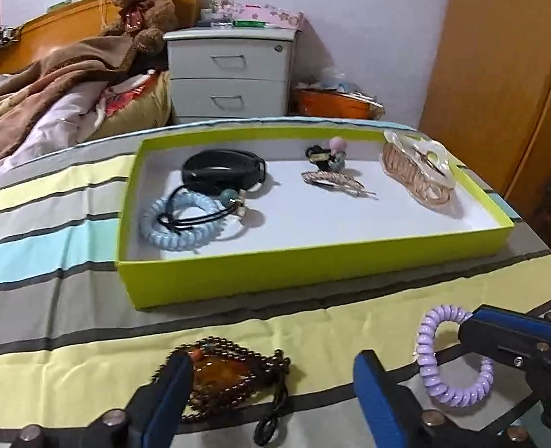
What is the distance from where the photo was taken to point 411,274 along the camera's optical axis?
0.184 meters

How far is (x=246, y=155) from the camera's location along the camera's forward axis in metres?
0.251

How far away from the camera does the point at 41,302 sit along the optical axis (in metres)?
0.140

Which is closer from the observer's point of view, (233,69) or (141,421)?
(141,421)

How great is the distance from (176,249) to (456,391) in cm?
16.9

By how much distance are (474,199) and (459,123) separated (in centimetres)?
86.9

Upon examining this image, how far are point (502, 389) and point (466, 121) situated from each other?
980mm

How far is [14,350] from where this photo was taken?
0.114 m

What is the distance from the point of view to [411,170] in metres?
0.247

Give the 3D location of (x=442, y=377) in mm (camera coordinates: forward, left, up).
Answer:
(129, -89, -76)

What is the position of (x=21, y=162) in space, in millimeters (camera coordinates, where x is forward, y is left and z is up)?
(401, 439, 132)

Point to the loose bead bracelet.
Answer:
[234,377]

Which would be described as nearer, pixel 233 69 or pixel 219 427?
pixel 219 427

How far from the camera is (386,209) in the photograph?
0.772 feet

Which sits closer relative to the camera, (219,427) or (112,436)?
(112,436)

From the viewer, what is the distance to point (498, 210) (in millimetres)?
209

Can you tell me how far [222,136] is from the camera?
0.253m

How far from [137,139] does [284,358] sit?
28.6cm

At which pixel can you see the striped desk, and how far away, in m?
[25,372], 0.106 m
